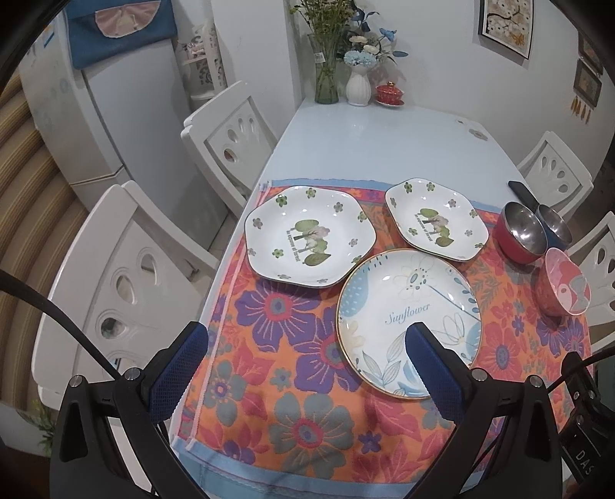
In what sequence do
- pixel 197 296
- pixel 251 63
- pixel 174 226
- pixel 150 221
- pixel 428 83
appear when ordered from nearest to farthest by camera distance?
pixel 150 221, pixel 174 226, pixel 197 296, pixel 251 63, pixel 428 83

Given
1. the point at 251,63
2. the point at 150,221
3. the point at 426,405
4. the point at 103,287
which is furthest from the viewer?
the point at 251,63

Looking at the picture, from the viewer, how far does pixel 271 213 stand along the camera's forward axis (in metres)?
0.380

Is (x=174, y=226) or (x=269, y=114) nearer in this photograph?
(x=174, y=226)

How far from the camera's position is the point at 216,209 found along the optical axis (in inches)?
52.35

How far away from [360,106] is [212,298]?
80.5cm

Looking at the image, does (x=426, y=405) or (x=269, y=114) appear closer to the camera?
(x=426, y=405)

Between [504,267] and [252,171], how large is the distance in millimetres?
624

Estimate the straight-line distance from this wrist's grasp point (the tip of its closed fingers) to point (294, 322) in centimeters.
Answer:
17.2

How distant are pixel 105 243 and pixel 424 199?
54.0 centimetres

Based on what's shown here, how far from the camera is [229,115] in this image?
0.496m

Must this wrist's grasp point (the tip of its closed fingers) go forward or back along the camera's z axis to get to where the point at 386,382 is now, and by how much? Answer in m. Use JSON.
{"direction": "forward", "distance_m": 0.096}

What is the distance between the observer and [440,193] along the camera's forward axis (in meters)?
0.391

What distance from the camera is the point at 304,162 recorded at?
0.507 metres

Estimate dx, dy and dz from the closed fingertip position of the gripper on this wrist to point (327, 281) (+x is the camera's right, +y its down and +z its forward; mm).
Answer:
(28, -3, 160)

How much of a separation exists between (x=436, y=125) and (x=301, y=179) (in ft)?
1.922

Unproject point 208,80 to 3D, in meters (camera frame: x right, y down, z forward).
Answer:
(-0.414, -0.756, 0.740)

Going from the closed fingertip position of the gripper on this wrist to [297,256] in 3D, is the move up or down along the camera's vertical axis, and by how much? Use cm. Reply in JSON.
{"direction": "up", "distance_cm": 3.5}

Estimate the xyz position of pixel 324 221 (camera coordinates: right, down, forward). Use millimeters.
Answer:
(32, -57, 383)

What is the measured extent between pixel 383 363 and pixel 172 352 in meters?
0.241

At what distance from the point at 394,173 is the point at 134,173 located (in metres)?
0.875

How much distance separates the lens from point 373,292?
302 mm

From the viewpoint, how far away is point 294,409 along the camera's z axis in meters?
0.231

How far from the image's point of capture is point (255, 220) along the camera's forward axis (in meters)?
0.363

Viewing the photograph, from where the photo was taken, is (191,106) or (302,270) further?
(191,106)

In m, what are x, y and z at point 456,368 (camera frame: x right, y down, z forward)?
(0.056, 0.042, 0.067)

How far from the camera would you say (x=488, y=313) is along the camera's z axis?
0.888 ft
